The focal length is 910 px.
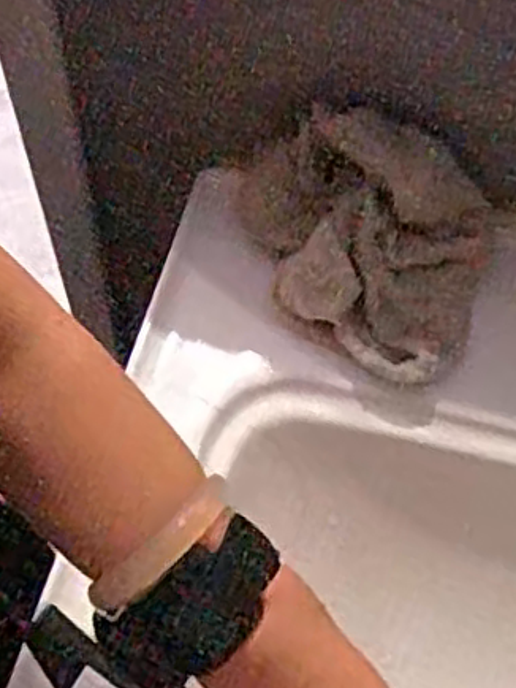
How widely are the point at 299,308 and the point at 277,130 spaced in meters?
0.100

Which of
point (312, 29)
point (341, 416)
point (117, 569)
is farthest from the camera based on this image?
point (341, 416)

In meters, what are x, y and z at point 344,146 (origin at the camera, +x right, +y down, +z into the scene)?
(0.046, -0.106, 0.481)

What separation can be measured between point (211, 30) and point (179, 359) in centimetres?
17.7

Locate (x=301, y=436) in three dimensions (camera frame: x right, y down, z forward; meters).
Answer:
(0.023, 0.049, 0.504)

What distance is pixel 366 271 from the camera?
1.593 ft

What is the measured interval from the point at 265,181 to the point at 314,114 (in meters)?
0.051

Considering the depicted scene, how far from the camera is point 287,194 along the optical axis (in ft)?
1.658

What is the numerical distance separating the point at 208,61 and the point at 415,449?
0.235 m

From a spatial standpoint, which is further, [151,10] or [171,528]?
[151,10]

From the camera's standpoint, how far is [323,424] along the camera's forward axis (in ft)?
1.638

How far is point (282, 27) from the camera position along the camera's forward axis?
17.00 inches

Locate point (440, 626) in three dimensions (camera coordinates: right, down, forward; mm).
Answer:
(102, 158, 541)

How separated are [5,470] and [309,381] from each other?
216 millimetres

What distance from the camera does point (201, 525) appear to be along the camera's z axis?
13.20 inches

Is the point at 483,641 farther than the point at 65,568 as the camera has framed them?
Yes

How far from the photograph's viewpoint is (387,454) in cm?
50.3

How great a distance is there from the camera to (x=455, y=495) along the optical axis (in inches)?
19.97

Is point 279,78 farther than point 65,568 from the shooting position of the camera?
Yes

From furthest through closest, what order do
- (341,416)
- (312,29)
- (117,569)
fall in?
(341,416) → (312,29) → (117,569)

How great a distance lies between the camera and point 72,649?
34.5 cm

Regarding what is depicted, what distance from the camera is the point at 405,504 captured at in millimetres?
519

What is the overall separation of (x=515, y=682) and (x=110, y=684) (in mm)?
284
